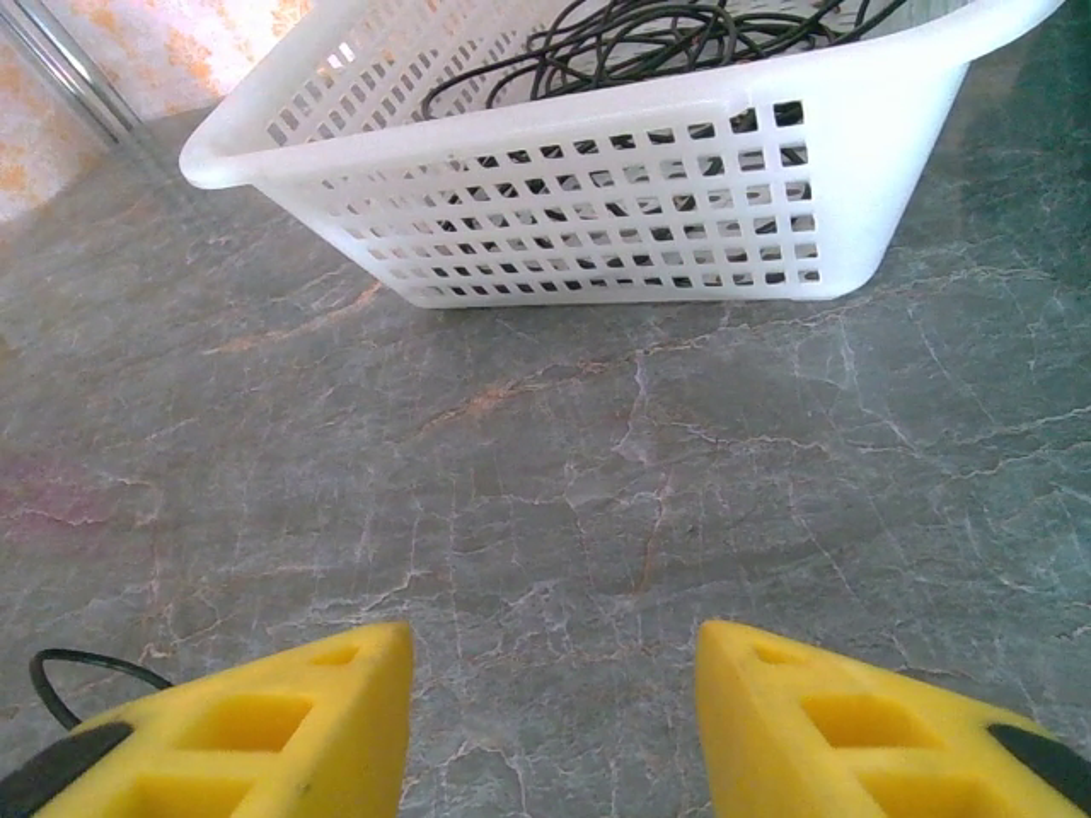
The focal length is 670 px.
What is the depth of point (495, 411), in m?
0.254
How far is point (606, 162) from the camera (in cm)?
17.8
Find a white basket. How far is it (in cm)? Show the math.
Pixel: (570, 200)
Endpoints: (183, 153), (928, 153)
Span in pixels = 928 - 183 = 745 px
True span ≈ 23.6 cm
Depth = focal length * true span / span in pixels = 670 * 23.6 / 745 = 21.2 cm
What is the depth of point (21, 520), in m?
0.315
